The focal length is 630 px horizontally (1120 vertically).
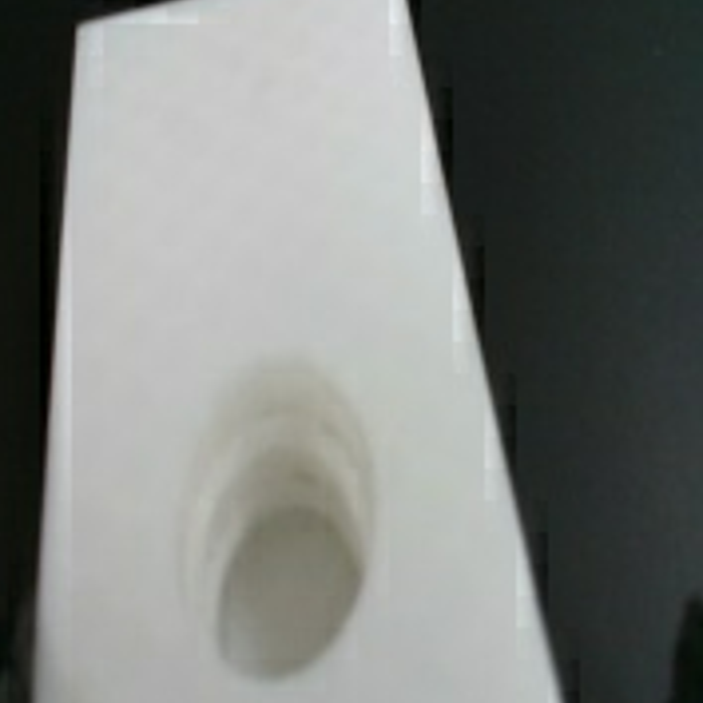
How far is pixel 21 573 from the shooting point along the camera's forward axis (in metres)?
0.108

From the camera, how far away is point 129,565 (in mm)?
76

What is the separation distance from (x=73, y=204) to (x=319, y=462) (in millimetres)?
44

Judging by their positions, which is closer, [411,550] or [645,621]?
[411,550]

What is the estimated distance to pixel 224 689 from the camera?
7.1cm

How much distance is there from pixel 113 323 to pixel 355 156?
0.038 m

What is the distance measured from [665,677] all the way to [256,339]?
70 mm

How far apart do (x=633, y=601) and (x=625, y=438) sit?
17mm

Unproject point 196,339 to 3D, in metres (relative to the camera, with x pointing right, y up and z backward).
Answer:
(-0.021, 0.001, -0.086)

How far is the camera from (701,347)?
0.119 metres

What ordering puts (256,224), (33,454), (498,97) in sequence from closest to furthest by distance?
1. (256,224)
2. (33,454)
3. (498,97)

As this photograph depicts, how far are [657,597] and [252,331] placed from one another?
0.228ft

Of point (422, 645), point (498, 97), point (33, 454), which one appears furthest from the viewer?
point (498, 97)

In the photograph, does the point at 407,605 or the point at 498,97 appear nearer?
the point at 407,605

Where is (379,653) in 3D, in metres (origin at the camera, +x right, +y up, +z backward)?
(0.003, -0.019, -0.071)

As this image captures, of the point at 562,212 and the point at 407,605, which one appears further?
the point at 562,212

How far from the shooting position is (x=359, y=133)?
0.318ft

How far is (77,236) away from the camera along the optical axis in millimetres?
93

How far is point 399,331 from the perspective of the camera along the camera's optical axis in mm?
85

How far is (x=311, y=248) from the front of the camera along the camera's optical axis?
0.296 feet

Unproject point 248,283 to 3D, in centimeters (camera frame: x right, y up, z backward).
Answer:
(-1.5, 0.5, -8.9)

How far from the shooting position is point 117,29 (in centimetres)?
10.7

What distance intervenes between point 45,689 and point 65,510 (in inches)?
0.50
